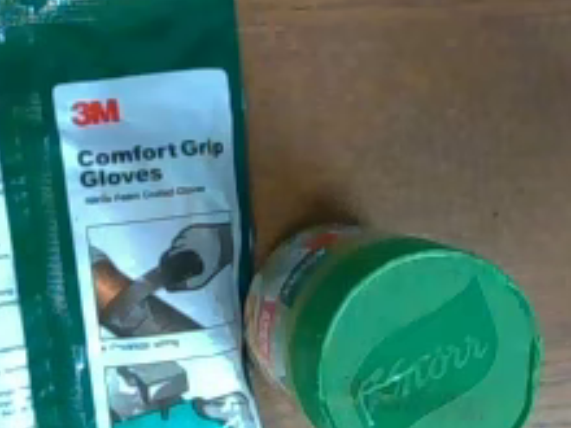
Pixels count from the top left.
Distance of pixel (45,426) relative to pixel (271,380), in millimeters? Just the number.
77
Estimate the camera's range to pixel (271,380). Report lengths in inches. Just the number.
11.2
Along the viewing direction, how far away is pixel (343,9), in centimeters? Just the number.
30.7
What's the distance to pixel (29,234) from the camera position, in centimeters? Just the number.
26.8
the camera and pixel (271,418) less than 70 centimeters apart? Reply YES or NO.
YES
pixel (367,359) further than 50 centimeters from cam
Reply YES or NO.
NO
